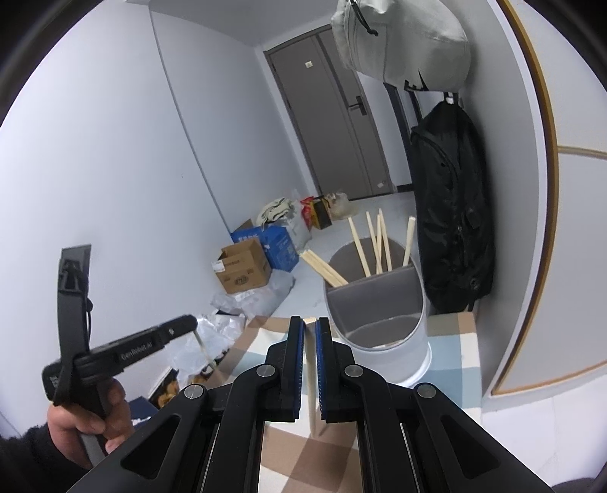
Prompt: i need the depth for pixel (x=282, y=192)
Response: 2118 mm.

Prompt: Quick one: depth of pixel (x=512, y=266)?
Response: 277 mm.

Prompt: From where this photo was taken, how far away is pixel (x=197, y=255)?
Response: 1203 mm.

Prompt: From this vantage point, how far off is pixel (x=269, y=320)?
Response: 480 mm.

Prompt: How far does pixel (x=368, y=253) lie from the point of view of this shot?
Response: 278 mm.

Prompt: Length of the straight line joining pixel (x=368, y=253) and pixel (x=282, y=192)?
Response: 1926 mm.

